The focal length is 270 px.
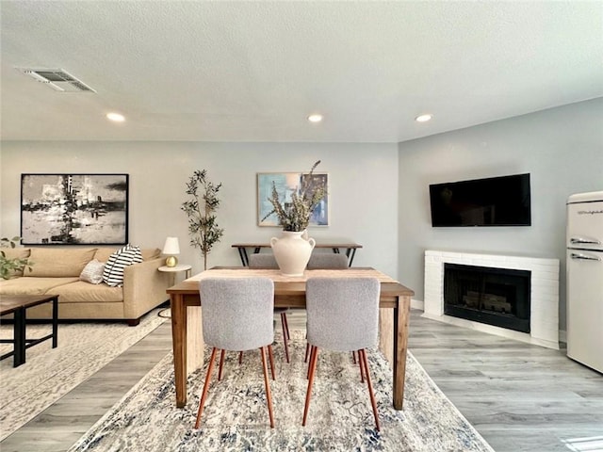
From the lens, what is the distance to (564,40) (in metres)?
1.78

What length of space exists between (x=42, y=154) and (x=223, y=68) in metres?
3.80

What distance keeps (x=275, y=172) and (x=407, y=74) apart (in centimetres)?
233

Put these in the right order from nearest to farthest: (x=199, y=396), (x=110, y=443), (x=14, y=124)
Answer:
(x=110, y=443), (x=199, y=396), (x=14, y=124)

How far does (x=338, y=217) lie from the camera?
4125 millimetres

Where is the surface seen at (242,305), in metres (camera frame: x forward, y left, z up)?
(1.57, 0.35, -0.47)

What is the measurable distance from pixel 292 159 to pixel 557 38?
298 centimetres

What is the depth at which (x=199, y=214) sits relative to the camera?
13.4 ft

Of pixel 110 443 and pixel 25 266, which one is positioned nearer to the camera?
pixel 110 443

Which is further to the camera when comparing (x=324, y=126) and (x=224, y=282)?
(x=324, y=126)

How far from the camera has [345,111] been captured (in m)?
2.95

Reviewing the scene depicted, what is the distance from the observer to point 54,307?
2.57 meters

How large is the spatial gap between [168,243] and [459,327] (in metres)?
3.87

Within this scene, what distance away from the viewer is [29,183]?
3.99m

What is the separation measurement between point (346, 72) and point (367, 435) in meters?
2.52

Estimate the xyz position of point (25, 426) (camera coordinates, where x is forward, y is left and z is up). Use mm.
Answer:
(1568, 1627, -1182)

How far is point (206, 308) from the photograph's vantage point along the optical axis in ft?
5.28

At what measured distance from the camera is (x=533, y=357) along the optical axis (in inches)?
97.2

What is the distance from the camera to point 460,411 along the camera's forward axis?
1.71 metres

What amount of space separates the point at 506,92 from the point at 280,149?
2775 mm

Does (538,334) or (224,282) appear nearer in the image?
(224,282)

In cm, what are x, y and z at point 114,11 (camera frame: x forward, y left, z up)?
(155, 109, 125)

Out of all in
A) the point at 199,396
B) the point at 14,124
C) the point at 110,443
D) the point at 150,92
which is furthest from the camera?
the point at 14,124
